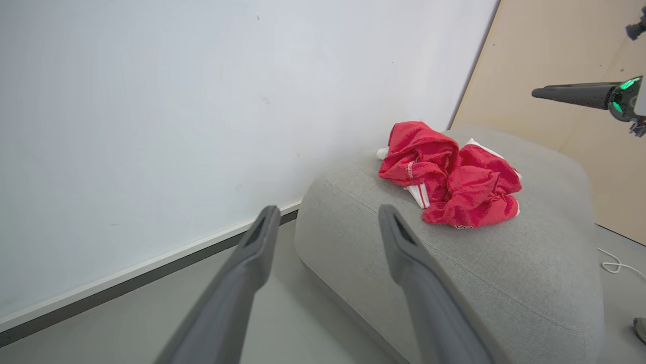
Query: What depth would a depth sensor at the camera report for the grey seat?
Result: approximately 36.6 centimetres
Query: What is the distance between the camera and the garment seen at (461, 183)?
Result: approximately 40.9 centimetres
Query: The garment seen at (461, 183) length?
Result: approximately 25.3 centimetres
